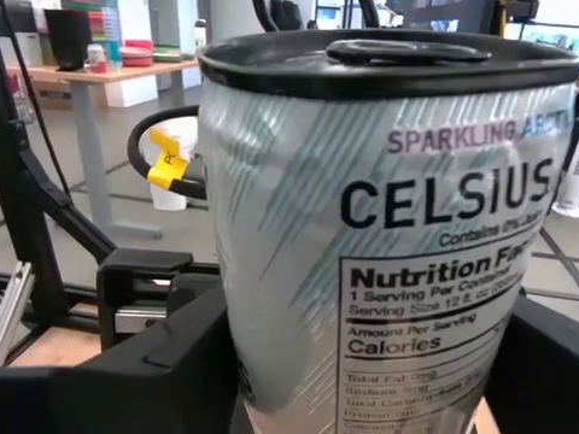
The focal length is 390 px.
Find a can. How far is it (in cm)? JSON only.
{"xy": [387, 133], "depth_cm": 4.8}
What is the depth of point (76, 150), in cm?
329.6
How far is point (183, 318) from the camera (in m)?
0.08
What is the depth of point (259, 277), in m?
0.06
